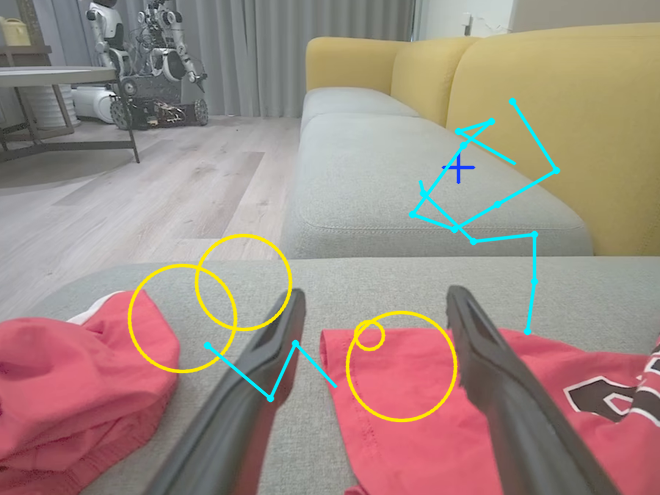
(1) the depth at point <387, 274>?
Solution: 37.6cm from the camera.
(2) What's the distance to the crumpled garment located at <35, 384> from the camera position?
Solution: Maybe 17.7cm.
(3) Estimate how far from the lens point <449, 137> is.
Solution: I'd say 110.5cm.
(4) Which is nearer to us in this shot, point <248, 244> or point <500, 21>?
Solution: Point <248, 244> is closer.
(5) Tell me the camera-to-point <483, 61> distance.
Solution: Its depth is about 117.7cm.
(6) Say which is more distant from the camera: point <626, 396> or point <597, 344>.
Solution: That would be point <597, 344>.
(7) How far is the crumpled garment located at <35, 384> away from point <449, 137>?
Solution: It's about 113.7cm.
